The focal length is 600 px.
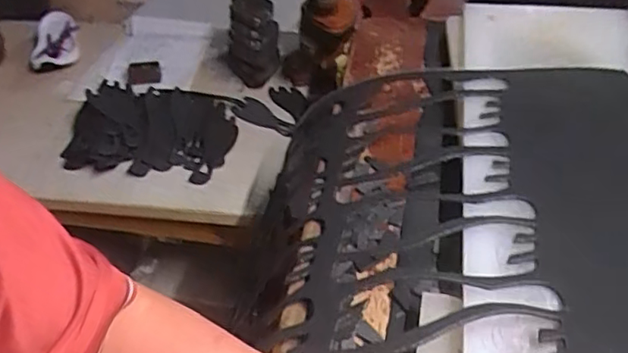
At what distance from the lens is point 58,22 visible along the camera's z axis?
1477 mm

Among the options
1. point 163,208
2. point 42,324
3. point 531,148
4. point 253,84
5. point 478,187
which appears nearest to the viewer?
point 42,324

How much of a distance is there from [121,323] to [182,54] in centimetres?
109.9

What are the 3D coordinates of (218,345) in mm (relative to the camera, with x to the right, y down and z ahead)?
(-59, 104, 372)

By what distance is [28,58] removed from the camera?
1374 mm

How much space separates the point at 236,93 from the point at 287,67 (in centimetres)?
13.9

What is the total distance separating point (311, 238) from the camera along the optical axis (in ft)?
2.02

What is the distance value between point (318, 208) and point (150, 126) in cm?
59.4

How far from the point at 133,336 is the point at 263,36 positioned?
0.85 meters

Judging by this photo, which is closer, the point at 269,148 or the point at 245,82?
the point at 269,148

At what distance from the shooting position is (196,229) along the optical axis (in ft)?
3.36

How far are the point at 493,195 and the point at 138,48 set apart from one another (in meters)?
1.10

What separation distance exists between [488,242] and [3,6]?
4.793 feet

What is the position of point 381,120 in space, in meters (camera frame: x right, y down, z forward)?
(0.085, -0.070, 0.758)

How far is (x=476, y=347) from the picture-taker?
0.47 metres

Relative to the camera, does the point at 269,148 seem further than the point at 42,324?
Yes

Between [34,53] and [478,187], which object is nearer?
[478,187]

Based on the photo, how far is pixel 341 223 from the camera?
61.3 cm

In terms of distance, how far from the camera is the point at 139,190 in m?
1.03

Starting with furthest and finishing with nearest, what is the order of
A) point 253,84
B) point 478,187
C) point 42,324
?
point 253,84
point 478,187
point 42,324

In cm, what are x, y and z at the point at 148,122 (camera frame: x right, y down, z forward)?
(-31.0, -10.1, 112.6)

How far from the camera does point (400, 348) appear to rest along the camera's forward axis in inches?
17.69

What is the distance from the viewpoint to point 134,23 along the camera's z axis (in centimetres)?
144.8
